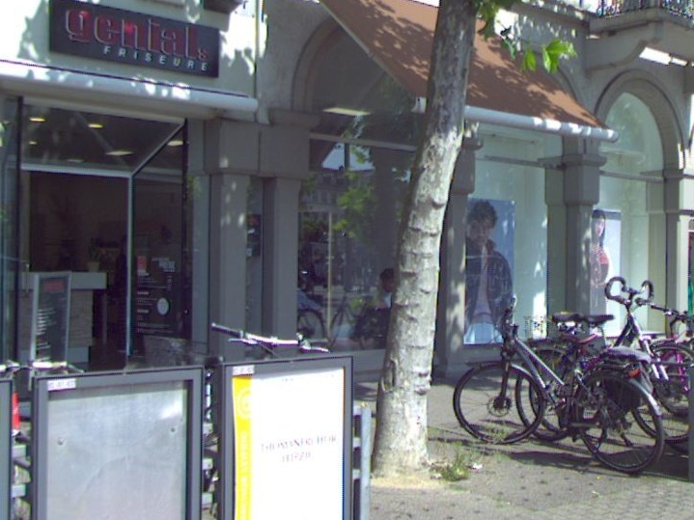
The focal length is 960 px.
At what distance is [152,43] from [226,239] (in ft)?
6.09

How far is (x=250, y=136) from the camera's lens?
30.3 feet

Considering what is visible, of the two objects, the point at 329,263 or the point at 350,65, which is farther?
the point at 329,263

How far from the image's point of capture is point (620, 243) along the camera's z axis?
14514 mm

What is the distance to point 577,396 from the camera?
6.77 metres

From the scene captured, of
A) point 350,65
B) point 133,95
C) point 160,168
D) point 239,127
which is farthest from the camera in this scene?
point 350,65

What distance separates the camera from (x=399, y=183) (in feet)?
38.4

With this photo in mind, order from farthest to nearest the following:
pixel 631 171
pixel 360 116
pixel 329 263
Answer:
1. pixel 631 171
2. pixel 329 263
3. pixel 360 116

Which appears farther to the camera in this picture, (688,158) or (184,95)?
(688,158)

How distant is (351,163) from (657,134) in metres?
5.18

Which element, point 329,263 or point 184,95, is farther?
point 329,263

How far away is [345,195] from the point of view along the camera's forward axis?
486 inches

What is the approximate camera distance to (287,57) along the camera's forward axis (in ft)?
31.5

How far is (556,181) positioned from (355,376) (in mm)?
9365

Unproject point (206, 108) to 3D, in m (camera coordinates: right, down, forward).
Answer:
(-1.33, -1.38, 9.07)

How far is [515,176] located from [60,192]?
10.5 m

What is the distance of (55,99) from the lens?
8.28 m

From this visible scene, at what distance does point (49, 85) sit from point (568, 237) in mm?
7429

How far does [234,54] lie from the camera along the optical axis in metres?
9.27

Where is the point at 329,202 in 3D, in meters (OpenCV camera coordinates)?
(-0.23, -0.76, 13.05)

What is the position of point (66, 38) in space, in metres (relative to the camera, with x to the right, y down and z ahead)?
(-2.36, -1.80, 8.09)

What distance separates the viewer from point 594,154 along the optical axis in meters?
12.7

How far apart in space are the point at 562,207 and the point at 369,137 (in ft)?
12.2
